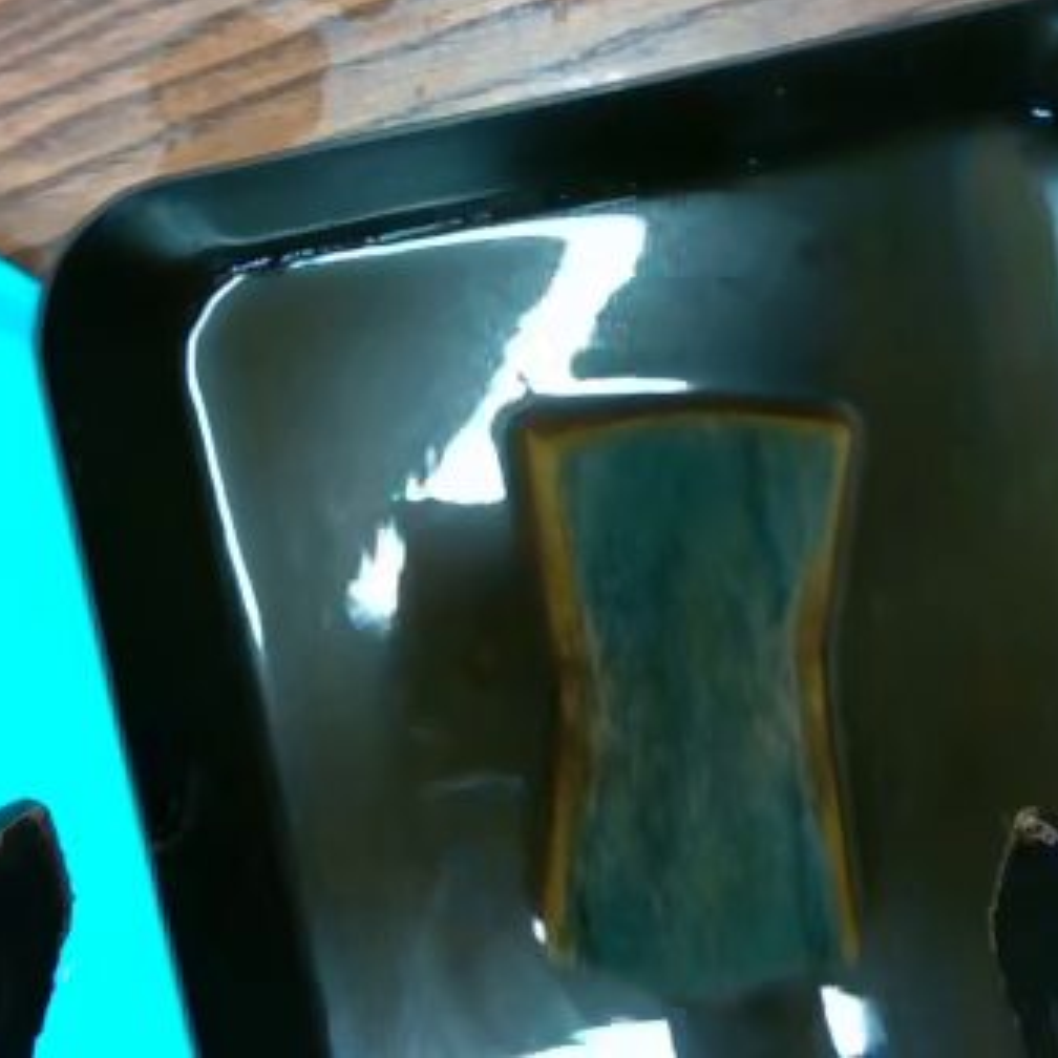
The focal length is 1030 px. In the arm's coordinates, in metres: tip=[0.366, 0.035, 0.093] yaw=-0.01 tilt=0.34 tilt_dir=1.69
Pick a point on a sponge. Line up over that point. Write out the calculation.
Sponge: pixel (688, 681)
Going straight down, the gripper lands at: (549, 646)
Gap right in the image ≈ 0.023 m
Gap up in the image ≈ -0.004 m
Image right, in the arm's axes = (cos(yaw), sin(yaw)) = (cos(-0.01), sin(-0.01)) = (1.000, -0.010)
Image up, in the arm's axes = (-sin(yaw), cos(yaw)) = (0.010, 1.000)
Move = gap right * image right + gap up * image up = 0.023 * (1.000, -0.010) + (-0.004) * (0.010, 1.000) = (0.023, -0.004) m
New position = tip + move = (0.366, 0.035) + (0.023, -0.004) = (0.389, 0.031) m
Distance to move = sqrt(0.023^2 + (-0.004)^2) = 0.023 m
Lined up to begin with (within 0.02 m)? 0.023 >= 0.02, so no
